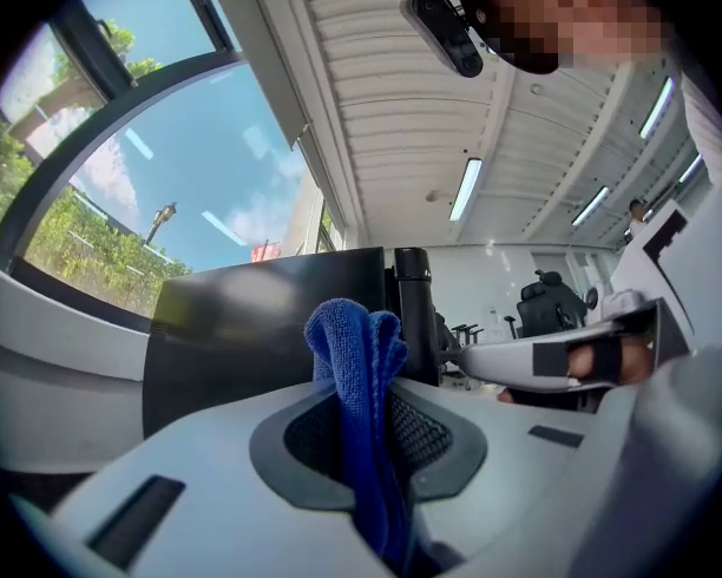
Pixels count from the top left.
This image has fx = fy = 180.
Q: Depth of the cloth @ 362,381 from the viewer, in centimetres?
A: 6.7
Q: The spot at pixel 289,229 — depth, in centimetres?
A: 158.0
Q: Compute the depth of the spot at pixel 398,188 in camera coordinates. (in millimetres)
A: 2687
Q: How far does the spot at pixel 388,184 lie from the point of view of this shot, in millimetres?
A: 2632
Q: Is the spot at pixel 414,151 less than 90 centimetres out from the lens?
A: no
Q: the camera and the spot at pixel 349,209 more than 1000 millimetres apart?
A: yes
